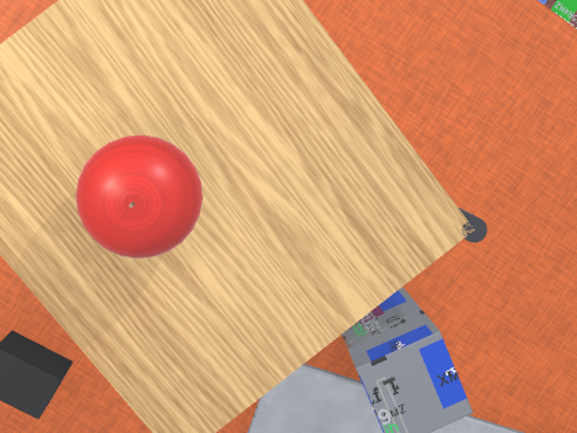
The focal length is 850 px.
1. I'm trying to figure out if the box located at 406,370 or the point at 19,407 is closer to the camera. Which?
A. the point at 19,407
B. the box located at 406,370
B. the box located at 406,370
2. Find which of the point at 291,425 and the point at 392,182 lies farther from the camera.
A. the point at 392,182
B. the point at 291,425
B. the point at 291,425
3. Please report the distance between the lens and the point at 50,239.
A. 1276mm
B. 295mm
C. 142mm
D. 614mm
D. 614mm
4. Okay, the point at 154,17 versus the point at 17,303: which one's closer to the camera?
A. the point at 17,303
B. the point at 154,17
B. the point at 154,17
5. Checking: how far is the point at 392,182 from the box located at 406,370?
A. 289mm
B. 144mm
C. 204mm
B. 144mm
